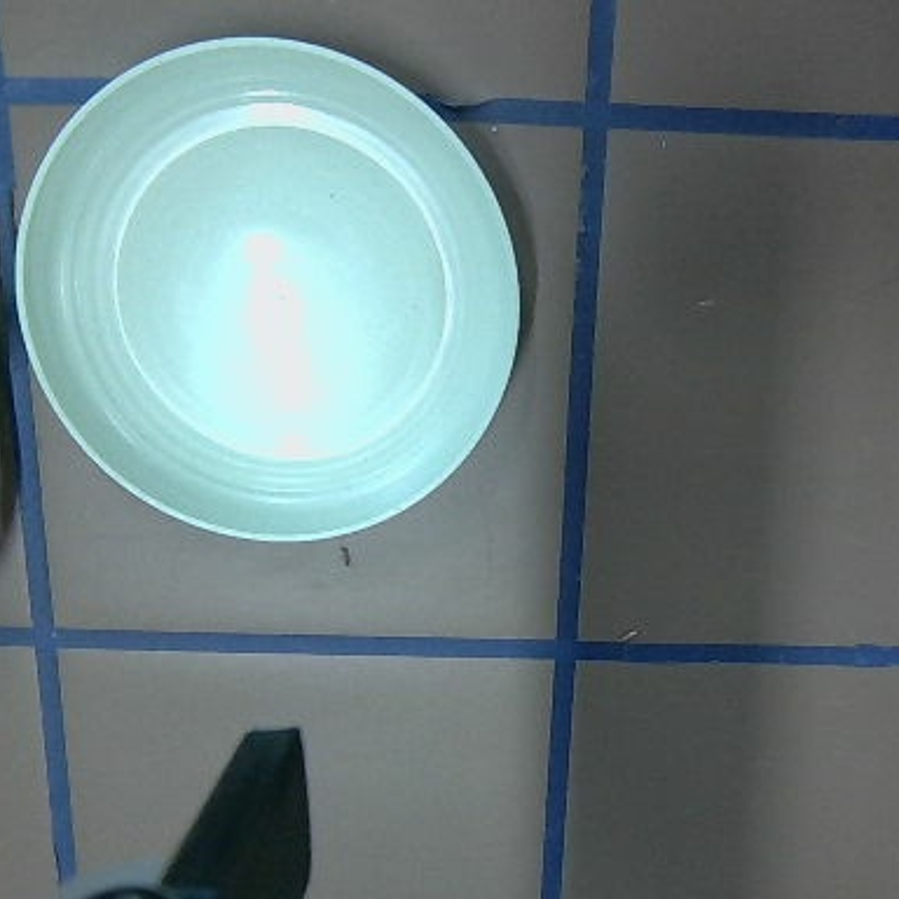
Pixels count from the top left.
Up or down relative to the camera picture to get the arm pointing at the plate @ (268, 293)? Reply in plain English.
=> In my own camera frame, to point at the plate I have to go up.
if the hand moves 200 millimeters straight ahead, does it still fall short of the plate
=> Yes.
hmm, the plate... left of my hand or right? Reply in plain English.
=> The side of the gripper that the plate is on is the left.
